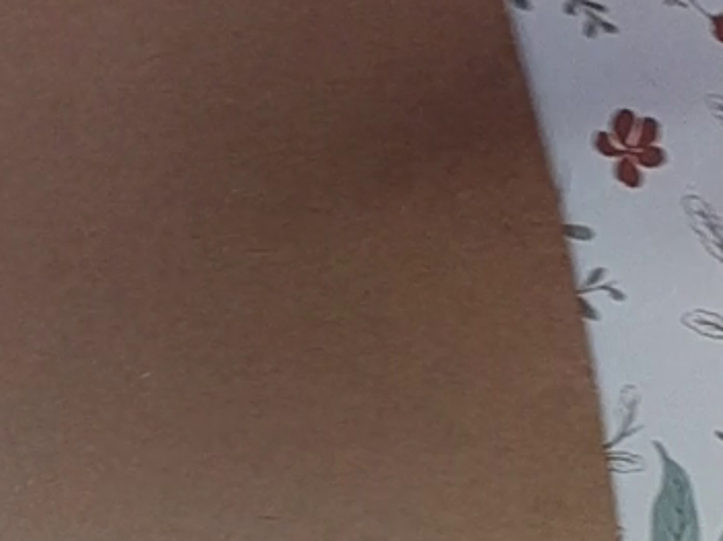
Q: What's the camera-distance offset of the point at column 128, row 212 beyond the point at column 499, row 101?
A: approx. 2.8 cm
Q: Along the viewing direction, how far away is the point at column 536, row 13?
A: approx. 15.4 cm
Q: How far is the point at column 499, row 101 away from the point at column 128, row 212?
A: approx. 10.3 cm
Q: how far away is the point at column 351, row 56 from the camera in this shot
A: approx. 16.7 cm
